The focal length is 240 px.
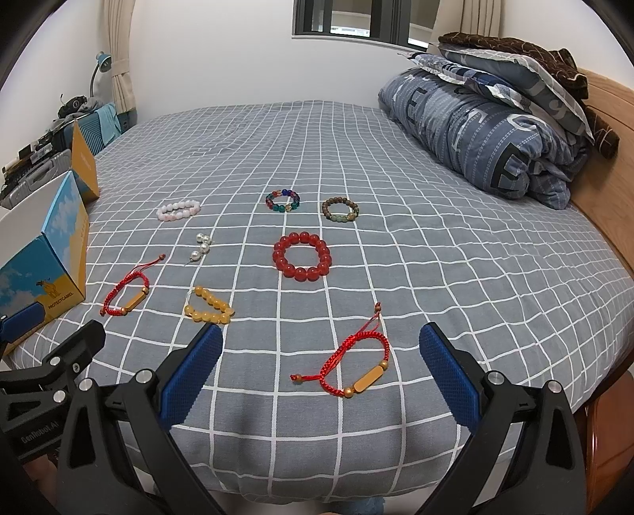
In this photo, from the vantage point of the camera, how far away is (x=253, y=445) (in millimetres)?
131

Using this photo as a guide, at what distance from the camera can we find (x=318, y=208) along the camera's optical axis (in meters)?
0.373

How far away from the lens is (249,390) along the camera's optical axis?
0.161 meters

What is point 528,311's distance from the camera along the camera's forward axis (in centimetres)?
22.1

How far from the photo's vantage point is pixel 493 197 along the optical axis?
1.574 ft

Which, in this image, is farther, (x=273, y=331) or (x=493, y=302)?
(x=493, y=302)

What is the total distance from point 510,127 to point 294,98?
102.1 cm

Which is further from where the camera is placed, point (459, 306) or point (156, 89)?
point (156, 89)

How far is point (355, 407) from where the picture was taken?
15.6cm

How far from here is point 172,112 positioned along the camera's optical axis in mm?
1004

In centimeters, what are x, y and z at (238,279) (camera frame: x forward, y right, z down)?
(25.3, -9.2, 2.3)

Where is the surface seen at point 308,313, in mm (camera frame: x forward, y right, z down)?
(227, -14, 53)

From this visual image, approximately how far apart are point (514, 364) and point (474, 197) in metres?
0.394

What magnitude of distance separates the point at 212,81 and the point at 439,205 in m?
1.260

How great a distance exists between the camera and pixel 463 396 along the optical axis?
64 mm

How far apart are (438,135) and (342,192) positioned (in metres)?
0.445

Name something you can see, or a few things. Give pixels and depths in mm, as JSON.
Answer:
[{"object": "folded duvet", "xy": [484, 135], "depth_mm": 436}]

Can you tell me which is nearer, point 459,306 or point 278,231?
point 459,306
